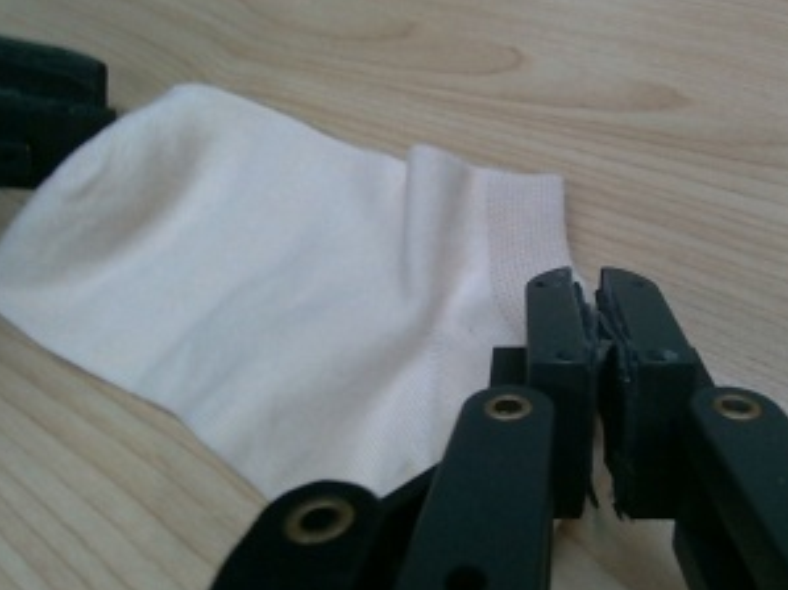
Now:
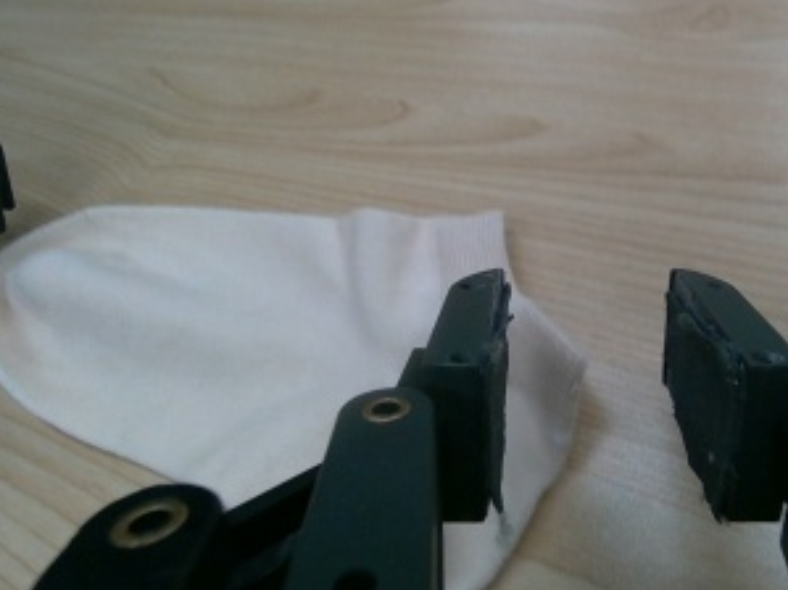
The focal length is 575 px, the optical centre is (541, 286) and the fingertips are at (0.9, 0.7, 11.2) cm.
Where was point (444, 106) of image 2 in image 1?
[561, 59]
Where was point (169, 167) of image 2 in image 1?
[238, 92]
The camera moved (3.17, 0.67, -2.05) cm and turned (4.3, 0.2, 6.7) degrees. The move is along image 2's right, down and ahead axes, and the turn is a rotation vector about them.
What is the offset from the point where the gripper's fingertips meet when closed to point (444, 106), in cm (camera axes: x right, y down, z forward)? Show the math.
Match in image 1: (561, 59)
Lens distortion: small
With the camera's turn undone = (561, 59) rotated by (-4.3, -0.2, -6.7) degrees = (535, 107)
Shift in x = 535 - 444 = 91 px
Pixels from centre = 535 - 541 = -6 px
Depth = (focal length × move right - pixels from centre × move ahead) / shift = (575 × 3.17 - (-6) × (-2.05)) / 91 = (1822.75 - 12.3) / 91 = 1810.45 / 91 = 19.9 cm
Right of the camera = (x - centre x) × depth / focal length = (444 - 541) × 19.9 / 575 = -3.4 cm
Down from the camera = (y - centre y) × depth / focal length = (106 - 286) × 19.9 / 575 = -6.2 cm
Offset = (right, down, depth) - fingertips = (-3.4, -6.2, 19.9) - (0.9, 0.7, 11.2) = (-4.3, -6.9, 8.7) cm
Is that point where the fingertips would close? no
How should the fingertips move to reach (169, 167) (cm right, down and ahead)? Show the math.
Match in image 1: (238, 92)
Lens distortion: small
With the camera's turn undone = (238, 92) rotated by (-4.3, -0.2, -6.7) degrees = (224, 174)
Shift in x = 224 - 169 = 55 px
Pixels from centre = 224 - 541 = -317 px
Depth = (focal length × move right - pixels from centre × move ahead) / shift = (575 × 3.17 - (-317) × (-2.05)) / 55 = (1822.75 - 649.85) / 55 = 1172.9 / 55 = 21.3 cm
Right of the camera ≈ -13.9 cm
Down from the camera ≈ -4.5 cm
Offset = (right, down, depth) - fingertips = (-13.9, -4.5, 21.3) - (0.9, 0.7, 11.2) = (-14.8, -5.2, 10.1) cm
Is that point where the fingertips would close? no
